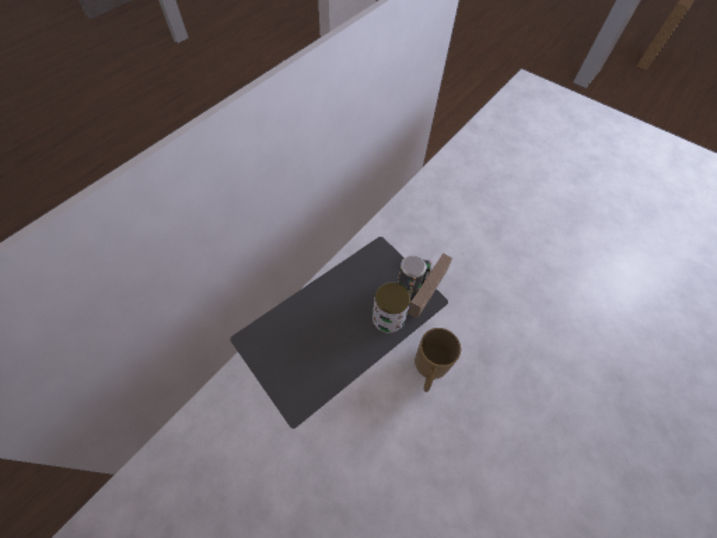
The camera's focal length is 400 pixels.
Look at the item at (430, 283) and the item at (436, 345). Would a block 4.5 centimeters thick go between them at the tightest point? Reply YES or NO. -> YES
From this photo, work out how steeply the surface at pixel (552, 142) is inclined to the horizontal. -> 0°
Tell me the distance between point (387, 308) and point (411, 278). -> 8.3 centimeters
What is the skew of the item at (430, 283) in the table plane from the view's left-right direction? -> 57°
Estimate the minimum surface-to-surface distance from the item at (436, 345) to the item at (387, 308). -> 5.9 centimeters
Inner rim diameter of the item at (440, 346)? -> 7.4 centimeters
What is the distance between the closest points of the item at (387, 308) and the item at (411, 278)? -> 1.3 centimeters
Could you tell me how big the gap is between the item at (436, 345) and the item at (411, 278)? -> 10.4 centimeters
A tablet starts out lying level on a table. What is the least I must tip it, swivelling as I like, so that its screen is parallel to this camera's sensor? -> 31°
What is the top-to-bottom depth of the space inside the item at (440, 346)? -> 9.1 centimeters
